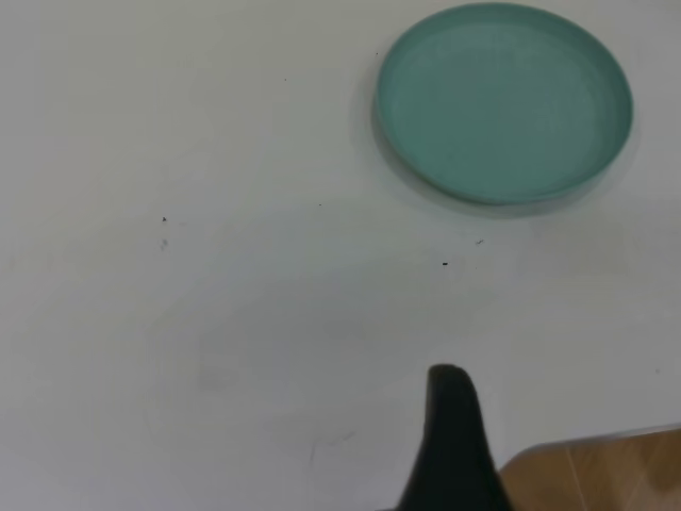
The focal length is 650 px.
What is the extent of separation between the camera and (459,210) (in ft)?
1.624

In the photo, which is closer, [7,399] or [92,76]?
[7,399]

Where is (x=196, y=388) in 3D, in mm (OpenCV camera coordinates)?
(-101, 84, 438)

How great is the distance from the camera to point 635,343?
1.473 feet

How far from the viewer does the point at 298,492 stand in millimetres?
409

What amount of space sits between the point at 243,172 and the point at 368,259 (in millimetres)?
124

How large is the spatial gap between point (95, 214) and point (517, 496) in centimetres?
35.9

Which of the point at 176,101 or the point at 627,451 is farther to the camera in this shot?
the point at 176,101

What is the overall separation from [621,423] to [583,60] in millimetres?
298

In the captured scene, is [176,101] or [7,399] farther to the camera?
[176,101]

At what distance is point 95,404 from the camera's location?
17.09 inches

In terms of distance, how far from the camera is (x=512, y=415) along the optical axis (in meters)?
0.429

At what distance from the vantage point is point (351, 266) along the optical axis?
1.561ft

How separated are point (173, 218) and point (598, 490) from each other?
1.139 feet

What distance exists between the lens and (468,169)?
1.669ft

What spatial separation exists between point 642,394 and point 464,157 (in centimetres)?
21.4

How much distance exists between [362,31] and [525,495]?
398 millimetres

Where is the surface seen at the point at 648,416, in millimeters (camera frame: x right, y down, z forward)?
(195, 100, 428)

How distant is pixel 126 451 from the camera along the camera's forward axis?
42.1 centimetres

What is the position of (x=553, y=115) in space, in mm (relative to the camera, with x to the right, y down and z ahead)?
(166, -120, 530)

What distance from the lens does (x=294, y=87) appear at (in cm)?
54.8
